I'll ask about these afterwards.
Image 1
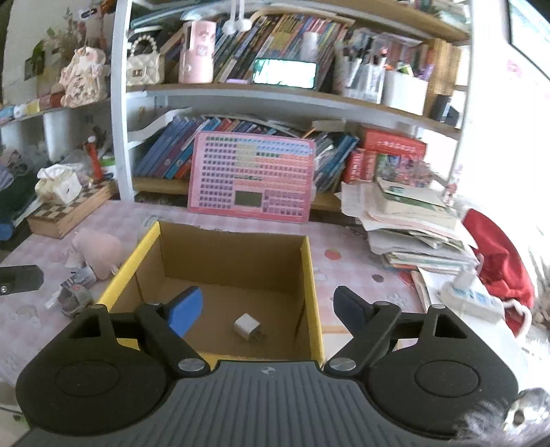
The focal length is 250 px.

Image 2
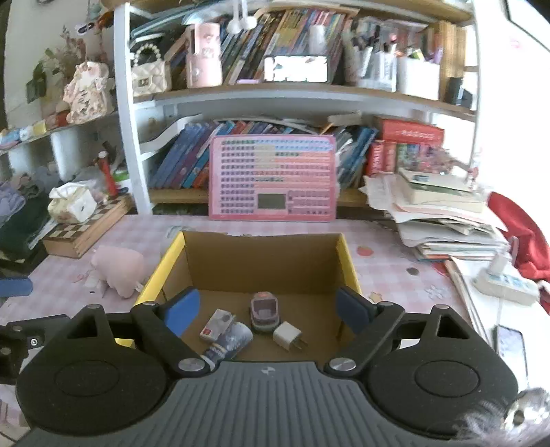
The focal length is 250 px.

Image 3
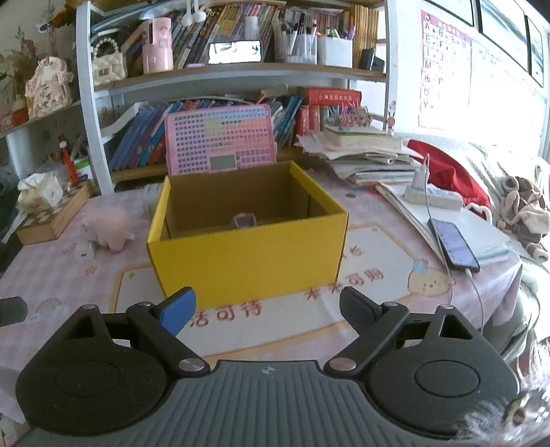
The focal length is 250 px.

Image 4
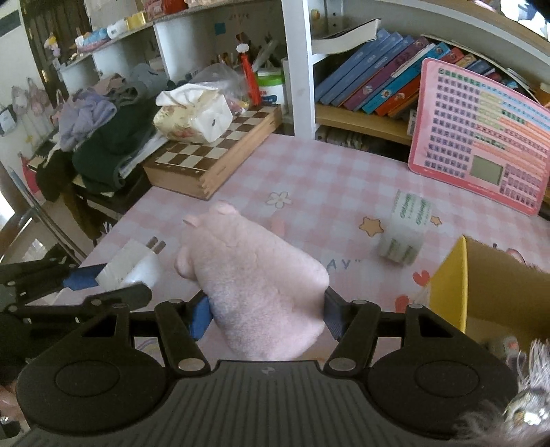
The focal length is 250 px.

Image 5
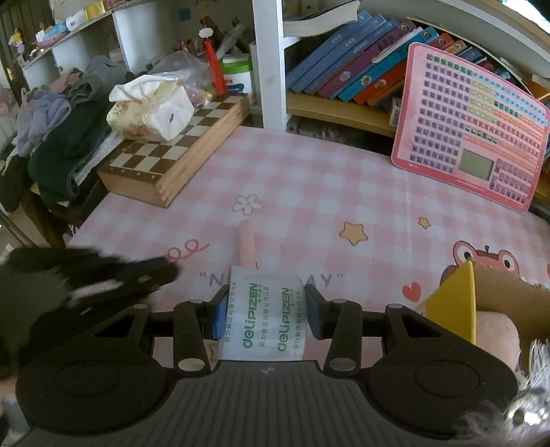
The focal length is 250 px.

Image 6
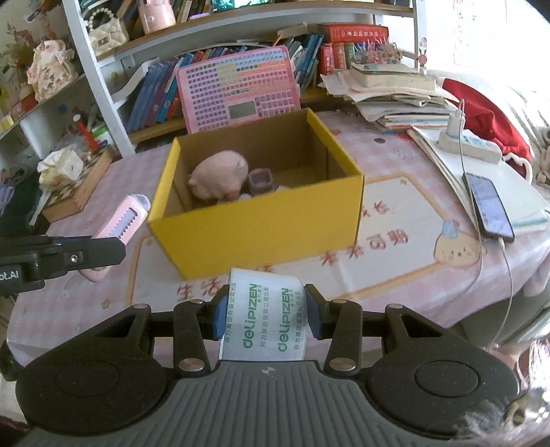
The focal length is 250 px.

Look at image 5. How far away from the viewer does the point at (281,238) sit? 30.4 centimetres
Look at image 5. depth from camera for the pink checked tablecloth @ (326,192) 34.6 centimetres
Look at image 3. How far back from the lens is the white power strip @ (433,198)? 54.0 centimetres
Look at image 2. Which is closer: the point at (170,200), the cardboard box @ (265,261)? The cardboard box @ (265,261)
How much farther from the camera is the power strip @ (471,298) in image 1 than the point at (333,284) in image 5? 11.5 centimetres
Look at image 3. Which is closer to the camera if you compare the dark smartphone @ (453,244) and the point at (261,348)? The point at (261,348)
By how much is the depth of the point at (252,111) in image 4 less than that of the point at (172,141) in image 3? 16.8 centimetres
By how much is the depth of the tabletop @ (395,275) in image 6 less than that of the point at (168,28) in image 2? 17.7 centimetres
